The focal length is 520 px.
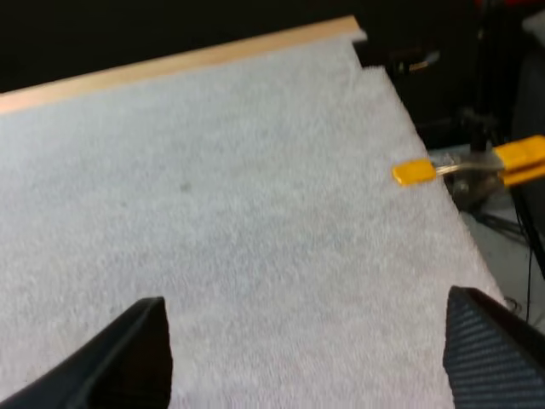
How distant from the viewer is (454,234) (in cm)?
41.1

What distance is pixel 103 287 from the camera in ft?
1.48

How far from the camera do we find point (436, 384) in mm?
333

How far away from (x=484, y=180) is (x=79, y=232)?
384 millimetres

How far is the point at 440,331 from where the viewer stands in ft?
1.17

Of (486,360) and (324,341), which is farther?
(324,341)

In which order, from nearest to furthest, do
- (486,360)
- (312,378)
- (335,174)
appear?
(486,360) → (312,378) → (335,174)

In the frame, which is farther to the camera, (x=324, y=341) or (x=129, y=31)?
(x=129, y=31)

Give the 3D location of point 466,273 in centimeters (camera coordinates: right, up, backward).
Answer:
(13.8, -4.5, -38.4)

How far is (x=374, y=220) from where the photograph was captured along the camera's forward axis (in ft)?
1.44

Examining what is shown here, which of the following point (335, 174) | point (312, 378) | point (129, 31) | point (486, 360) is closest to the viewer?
point (486, 360)

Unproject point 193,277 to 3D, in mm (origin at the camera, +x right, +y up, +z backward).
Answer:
(-71, -54, -436)

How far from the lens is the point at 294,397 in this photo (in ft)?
1.14

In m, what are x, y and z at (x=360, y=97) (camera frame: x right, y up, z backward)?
(0.089, 0.125, -0.566)

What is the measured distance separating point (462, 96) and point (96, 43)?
31.46 inches

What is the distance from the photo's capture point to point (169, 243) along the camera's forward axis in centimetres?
46.9

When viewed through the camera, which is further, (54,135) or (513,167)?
(54,135)

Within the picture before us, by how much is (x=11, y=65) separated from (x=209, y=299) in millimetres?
704

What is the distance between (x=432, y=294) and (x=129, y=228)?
0.927 ft

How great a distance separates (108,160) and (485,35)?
0.73 m

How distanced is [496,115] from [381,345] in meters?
0.82

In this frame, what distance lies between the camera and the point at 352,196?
46.3cm

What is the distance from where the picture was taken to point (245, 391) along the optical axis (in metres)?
0.36
